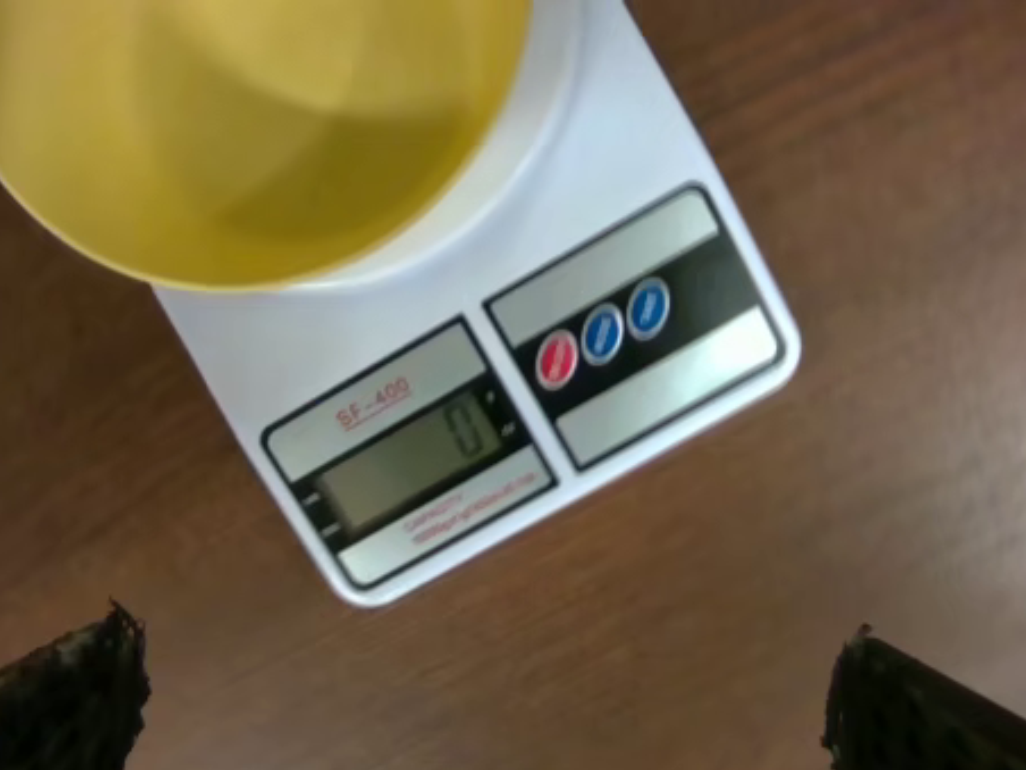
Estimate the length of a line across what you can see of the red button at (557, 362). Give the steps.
Physical span ≈ 1.6 cm
Edges: (557, 330), (557, 387)
Span in pixels = 387 - 330 = 57 px
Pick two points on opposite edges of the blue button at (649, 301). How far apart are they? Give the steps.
Physical span ≈ 1.6 cm
Edges: (649, 280), (649, 339)
Span in pixels = 339 - 280 = 59 px
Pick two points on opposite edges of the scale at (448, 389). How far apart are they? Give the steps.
Physical span ≈ 15.1 cm
Edges: (237, 434), (713, 164)
Span in pixels = sqrt((713 - 237)^2 + (434 - 164)^2) = 547 px
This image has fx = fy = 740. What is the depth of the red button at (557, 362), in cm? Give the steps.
Depth = focal length * physical span / span in pixels = 740 * 1.6 / 57 = 20.8 cm
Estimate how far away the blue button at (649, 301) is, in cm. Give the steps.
Depth = focal length * physical span / span in pixels = 740 * 1.6 / 59 = 20.1 cm
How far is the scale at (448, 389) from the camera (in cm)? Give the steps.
Depth = focal length * physical span / span in pixels = 740 * 15.1 / 547 = 20.4 cm
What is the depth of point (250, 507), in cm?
23.2
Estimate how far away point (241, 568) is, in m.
0.233
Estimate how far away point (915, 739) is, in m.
0.081
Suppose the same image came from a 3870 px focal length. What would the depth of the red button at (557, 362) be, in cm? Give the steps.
Depth = focal length * physical span / span in pixels = 3870 * 1.6 / 57 = 108.6 cm
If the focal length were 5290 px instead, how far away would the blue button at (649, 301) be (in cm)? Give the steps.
Depth = focal length * physical span / span in pixels = 5290 * 1.6 / 59 = 143.5 cm
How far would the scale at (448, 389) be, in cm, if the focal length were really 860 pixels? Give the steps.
Depth = focal length * physical span / span in pixels = 860 * 15.1 / 547 = 23.7 cm
